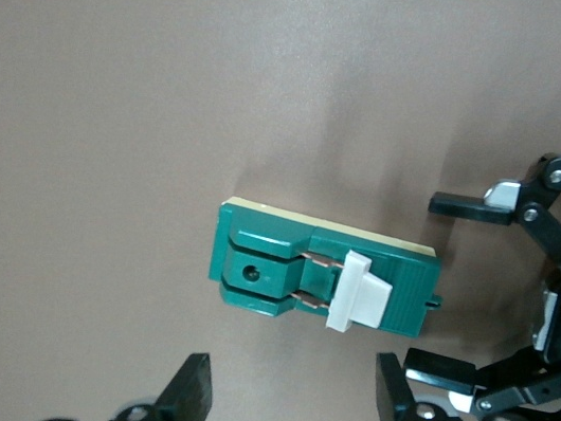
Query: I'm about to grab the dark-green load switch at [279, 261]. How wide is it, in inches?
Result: 1.9
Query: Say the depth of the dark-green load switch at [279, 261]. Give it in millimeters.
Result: 191
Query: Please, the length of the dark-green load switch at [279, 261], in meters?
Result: 0.120
